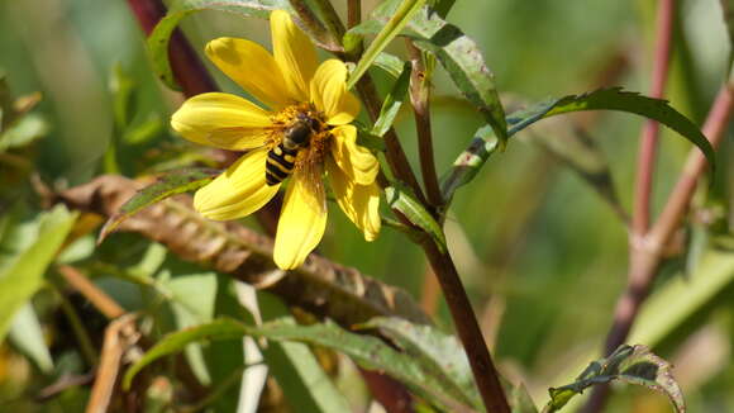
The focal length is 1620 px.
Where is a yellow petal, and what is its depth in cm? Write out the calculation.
Location: (222, 122)
Edge pixels: (171, 117), (271, 124)
Size in the image = √((271 - 171)² + (124 - 117)²) = 100 px
Real size ≈ 1.8 cm
Depth = focal length × real size / size in the image = 1620 × 1.8 / 100 = 29.2 cm
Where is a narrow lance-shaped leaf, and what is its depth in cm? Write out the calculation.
Location: (576, 105)
Edge pixels: (457, 158), (687, 118)
Size in the image = √((687 - 457)² + (158 - 118)²) = 233 px
Real size ≈ 4.2 cm
Depth = focal length × real size / size in the image = 1620 × 4.2 / 233 = 29.2 cm
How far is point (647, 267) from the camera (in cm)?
41.9
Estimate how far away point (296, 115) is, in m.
0.291
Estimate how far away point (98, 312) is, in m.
0.407
